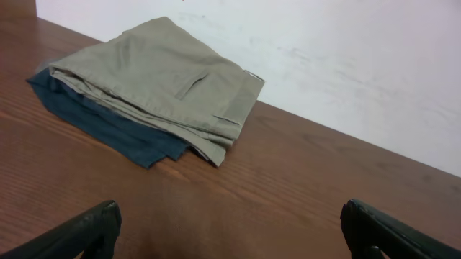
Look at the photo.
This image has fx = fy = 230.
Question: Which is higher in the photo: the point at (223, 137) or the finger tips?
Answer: the point at (223, 137)

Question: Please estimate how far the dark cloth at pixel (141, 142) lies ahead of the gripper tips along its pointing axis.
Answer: about 20.6 centimetres

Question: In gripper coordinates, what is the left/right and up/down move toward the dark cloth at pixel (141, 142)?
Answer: left 12.3 centimetres; down 8.3 centimetres

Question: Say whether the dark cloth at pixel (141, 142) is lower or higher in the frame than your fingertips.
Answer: higher

